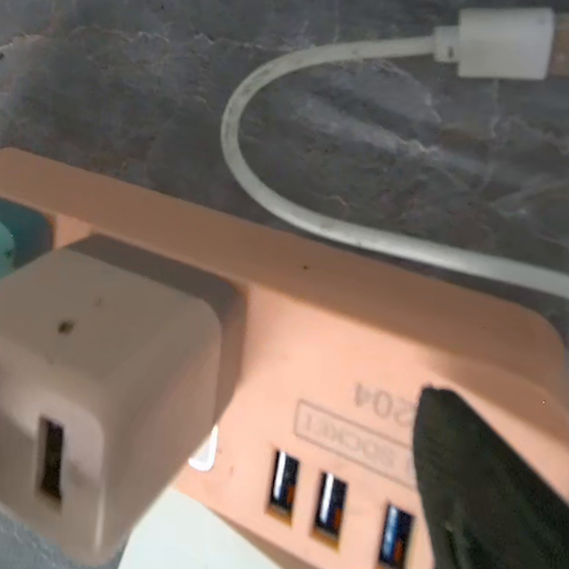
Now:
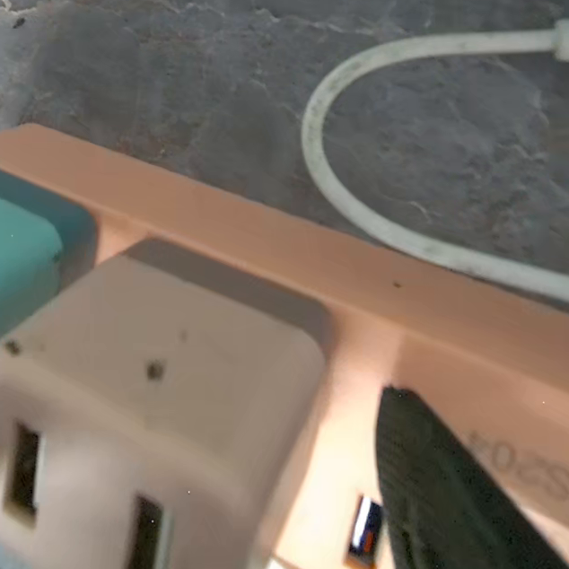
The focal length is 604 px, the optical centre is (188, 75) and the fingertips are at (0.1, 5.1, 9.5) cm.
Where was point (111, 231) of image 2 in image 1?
[63, 233]
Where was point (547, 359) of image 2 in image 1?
[419, 320]
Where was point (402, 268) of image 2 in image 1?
[313, 253]
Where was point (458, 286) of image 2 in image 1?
[369, 266]
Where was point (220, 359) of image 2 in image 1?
[123, 319]
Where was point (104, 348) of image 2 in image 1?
[27, 311]
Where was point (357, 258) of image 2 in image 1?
[276, 245]
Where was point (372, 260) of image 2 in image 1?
[287, 247]
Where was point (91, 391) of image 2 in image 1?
[10, 340]
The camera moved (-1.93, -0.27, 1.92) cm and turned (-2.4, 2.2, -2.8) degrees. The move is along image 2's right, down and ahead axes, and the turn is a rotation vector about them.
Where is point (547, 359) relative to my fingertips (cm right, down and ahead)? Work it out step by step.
In image 1: (419, 320)
Lens distortion: small
Without the rotation = (419, 320) rotated by (2.4, -2.2, 2.8) degrees = (378, 298)
Parallax in x = 378 - 547 = -169 px
Pixels from centre = 378 - 188 = 190 px
Depth = (focal length * move right - pixels from centre * move ahead) / parallax = (604 * (-1.93) - 190 * 1.92) / (-169) = (-1165.72 - 364.8) / (-169) = -1530.52 / (-169) = 9.1 cm
Right of the camera: about 5.4 cm
Down from the camera: about 4.0 cm
From the fingertips = (right, down, depth) - fingertips = (5.4, 4.0, 9.1) - (0.1, 5.1, 9.5) = (5.3, -1.1, -0.4) cm
Between the fingers? no
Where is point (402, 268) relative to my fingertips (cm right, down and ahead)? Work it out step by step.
In image 1: (313, 253)
Lens distortion: small
Without the rotation = (313, 253) rotated by (2.4, -2.2, 2.8) degrees = (280, 230)
Parallax in x = 280 - 402 = -122 px
Pixels from centre = 280 - 188 = 92 px
Depth = (focal length * move right - pixels from centre * move ahead) / parallax = (604 * (-1.93) - 92 * 1.92) / (-122) = (-1165.72 - 176.64) / (-122) = -1342.36 / (-122) = 11.0 cm
Right of the camera: about 3.9 cm
Down from the camera: about 3.3 cm
From the fingertips = (right, down, depth) - fingertips = (3.9, 3.3, 11.0) - (0.1, 5.1, 9.5) = (3.8, -1.8, 1.5) cm
Between the fingers? no
